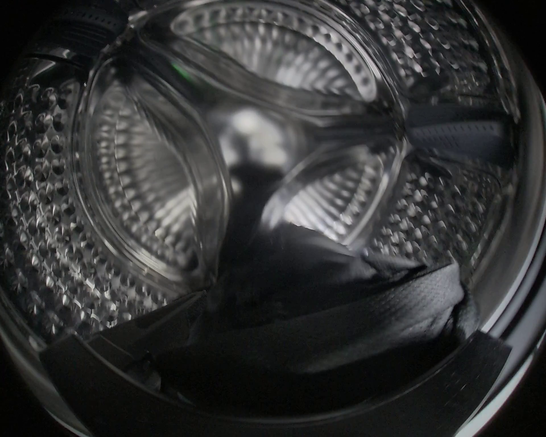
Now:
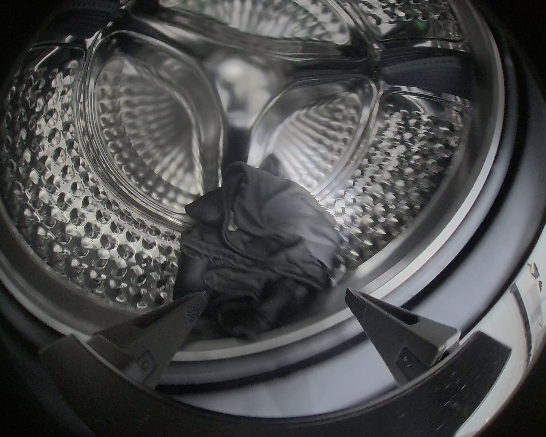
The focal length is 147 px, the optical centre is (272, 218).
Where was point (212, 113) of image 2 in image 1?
[216, 177]
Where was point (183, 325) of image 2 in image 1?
on the gripper
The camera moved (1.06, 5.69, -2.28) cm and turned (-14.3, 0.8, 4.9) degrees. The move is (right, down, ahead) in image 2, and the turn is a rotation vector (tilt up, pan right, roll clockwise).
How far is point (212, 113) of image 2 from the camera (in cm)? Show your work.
Match in image 1: (216, 177)
Lens distortion: too large to triangulate
Estimated depth ≈ 14.4 cm
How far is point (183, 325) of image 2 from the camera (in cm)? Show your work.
Match in image 1: it moves with the camera, so can't triangulate
Estimated depth ≈ 6.9 cm
